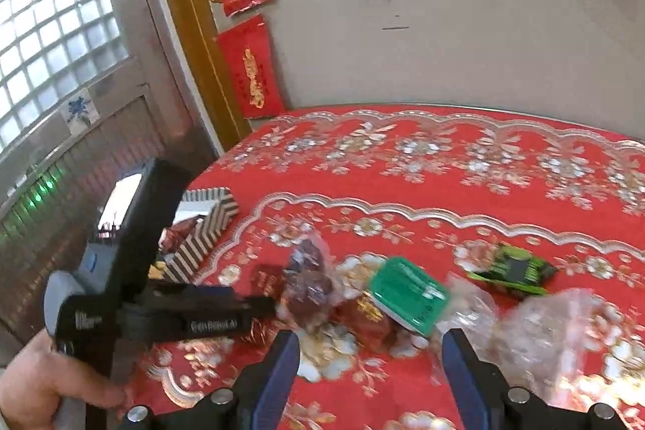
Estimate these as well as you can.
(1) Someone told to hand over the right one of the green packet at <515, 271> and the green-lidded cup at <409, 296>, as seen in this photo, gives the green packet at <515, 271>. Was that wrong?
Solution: no
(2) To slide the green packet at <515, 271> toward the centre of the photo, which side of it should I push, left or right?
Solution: right
